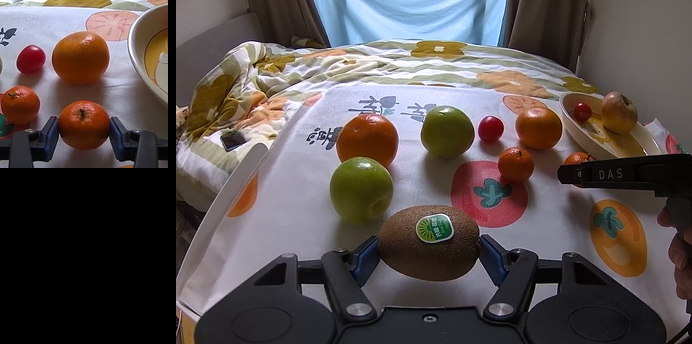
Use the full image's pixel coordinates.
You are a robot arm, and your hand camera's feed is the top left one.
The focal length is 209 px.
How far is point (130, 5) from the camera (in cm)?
65.6
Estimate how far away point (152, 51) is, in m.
0.231
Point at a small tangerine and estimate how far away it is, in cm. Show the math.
Pixel: (84, 125)
Edges: (58, 125), (109, 125)
Apparent size = 109 − 58 = 51 px
Physical size ≈ 3.2 cm
Depth = focal length × physical size / apparent size = 209 × 3.2 / 51 = 13.1 cm
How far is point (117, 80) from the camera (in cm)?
21.6
